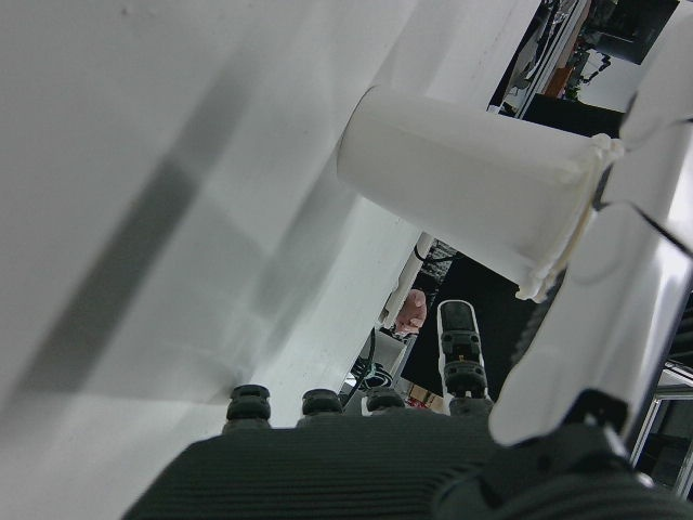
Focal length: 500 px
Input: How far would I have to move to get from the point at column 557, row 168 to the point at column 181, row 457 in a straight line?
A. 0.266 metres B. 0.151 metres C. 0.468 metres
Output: B
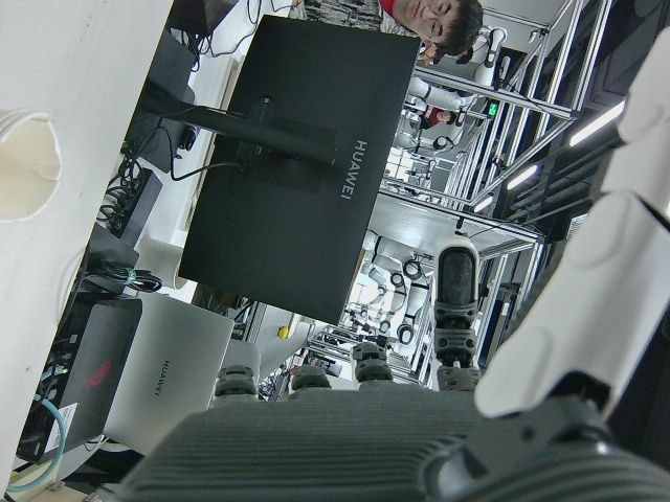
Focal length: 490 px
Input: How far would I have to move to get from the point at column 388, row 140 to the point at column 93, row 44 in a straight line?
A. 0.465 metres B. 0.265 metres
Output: A
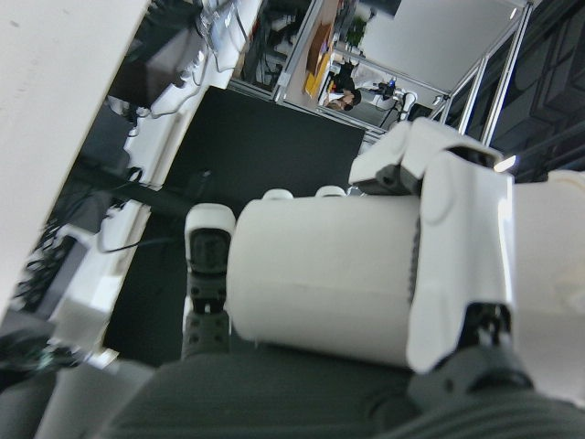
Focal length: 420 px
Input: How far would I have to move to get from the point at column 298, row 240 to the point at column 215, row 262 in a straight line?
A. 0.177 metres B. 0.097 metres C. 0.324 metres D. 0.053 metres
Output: D
